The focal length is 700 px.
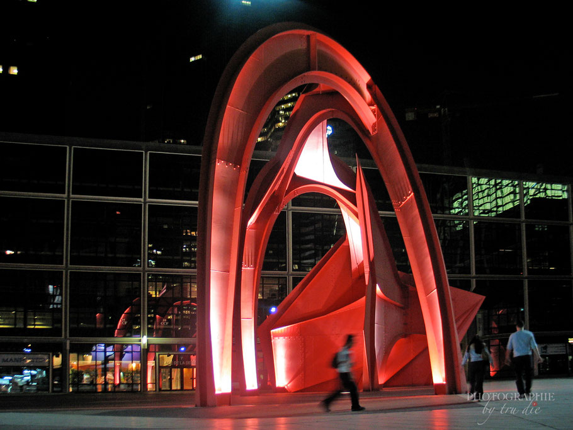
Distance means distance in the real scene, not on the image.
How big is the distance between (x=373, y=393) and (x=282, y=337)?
3521 millimetres

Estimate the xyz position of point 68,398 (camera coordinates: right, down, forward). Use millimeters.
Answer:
(-8152, 6866, 26062)

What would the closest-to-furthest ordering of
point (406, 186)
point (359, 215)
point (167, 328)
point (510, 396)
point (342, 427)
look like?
point (342, 427) → point (510, 396) → point (406, 186) → point (359, 215) → point (167, 328)

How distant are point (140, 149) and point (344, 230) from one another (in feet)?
40.6

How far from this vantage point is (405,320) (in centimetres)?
2102

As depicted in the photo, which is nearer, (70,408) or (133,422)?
(133,422)

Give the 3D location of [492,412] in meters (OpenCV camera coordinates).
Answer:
(2.84, 2.73, 9.59)

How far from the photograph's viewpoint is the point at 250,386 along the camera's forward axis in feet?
55.4

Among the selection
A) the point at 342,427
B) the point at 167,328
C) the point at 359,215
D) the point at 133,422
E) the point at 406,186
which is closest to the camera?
the point at 342,427

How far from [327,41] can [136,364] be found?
81.7 ft

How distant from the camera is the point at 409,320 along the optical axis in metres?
21.1

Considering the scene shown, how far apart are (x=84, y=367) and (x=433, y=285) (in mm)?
24386

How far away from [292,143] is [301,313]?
5449 mm

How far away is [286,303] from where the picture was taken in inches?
827

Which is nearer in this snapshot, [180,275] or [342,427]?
[342,427]

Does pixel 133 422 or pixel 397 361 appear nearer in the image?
pixel 133 422

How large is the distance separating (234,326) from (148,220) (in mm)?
18968

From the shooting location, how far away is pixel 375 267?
2022 centimetres

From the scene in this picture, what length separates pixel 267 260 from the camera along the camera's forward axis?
38.7 m

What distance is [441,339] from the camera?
16062 mm

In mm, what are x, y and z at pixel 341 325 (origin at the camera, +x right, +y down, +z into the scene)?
(1621, 3261, 20469)

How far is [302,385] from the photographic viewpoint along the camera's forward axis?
2019 centimetres

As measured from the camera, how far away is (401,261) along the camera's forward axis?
1636 inches
